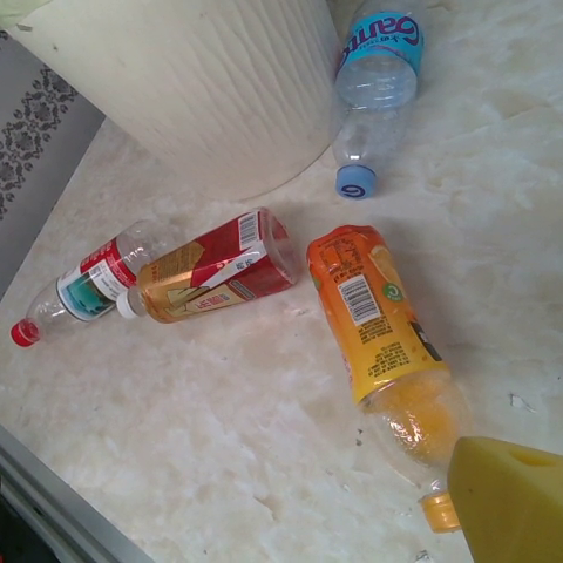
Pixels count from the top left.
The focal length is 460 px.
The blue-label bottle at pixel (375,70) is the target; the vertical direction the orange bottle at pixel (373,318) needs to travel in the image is up.
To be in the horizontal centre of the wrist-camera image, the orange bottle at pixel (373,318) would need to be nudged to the left.
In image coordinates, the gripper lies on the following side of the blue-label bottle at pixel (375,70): left.
